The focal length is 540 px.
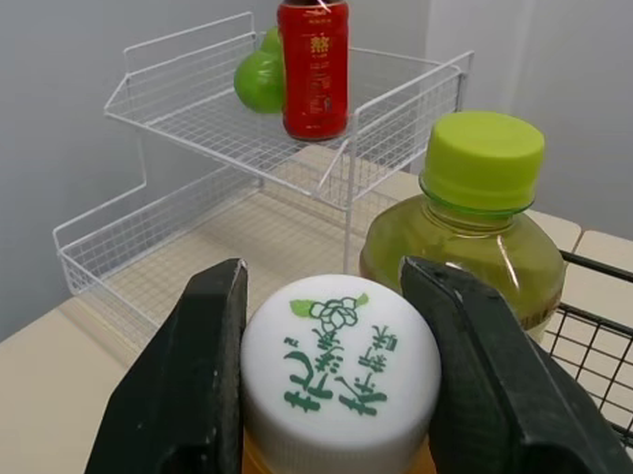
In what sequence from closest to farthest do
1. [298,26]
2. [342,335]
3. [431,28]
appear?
[342,335], [298,26], [431,28]

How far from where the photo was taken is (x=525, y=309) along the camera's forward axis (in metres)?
0.146

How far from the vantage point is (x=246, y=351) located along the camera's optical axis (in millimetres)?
79

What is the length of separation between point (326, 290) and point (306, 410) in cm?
1.9

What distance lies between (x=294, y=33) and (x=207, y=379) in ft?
1.362

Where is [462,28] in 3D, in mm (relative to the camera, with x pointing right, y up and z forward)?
(240, 344, 892)

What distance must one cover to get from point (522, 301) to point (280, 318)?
0.087 meters

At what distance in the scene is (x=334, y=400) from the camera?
0.075m

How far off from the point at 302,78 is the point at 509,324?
40.6cm

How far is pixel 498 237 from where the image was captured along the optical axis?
5.74 inches

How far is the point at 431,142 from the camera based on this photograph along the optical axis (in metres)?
0.145

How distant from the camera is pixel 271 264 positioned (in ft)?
1.896

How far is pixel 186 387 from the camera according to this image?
0.202ft

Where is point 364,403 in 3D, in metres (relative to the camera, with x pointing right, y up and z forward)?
(0.006, -0.023, 0.075)

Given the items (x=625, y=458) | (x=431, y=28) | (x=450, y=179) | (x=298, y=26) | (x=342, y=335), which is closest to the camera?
(x=625, y=458)

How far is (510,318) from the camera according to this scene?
0.076 meters

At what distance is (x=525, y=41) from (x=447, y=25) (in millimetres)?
335

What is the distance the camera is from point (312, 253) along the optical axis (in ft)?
1.954

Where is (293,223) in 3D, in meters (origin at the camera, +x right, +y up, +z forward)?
(-0.028, 0.016, 0.645)

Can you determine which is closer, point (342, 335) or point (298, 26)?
point (342, 335)

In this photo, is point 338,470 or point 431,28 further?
point 431,28

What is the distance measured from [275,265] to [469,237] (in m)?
0.439

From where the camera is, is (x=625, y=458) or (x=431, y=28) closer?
(x=625, y=458)
